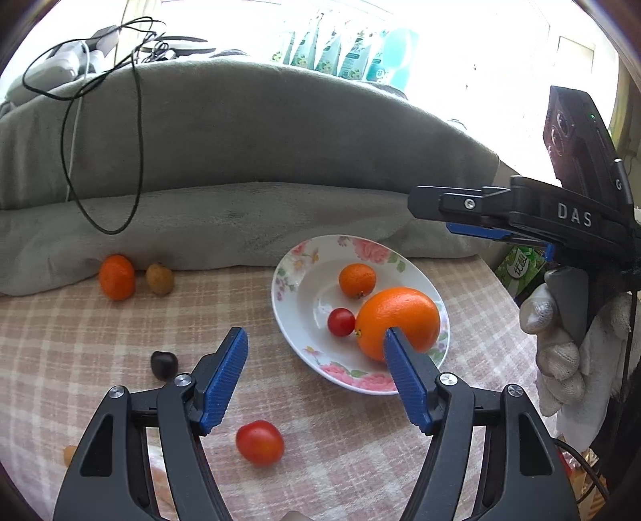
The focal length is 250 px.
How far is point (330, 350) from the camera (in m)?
0.196
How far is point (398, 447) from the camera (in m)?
0.154
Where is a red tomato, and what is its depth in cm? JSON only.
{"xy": [259, 440], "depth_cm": 12.2}
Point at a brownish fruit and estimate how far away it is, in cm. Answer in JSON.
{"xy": [159, 277], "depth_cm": 19.2}
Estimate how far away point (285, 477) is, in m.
0.125
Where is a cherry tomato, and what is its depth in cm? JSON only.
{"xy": [341, 321], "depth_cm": 20.7}
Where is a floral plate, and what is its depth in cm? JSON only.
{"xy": [305, 291], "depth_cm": 23.3}
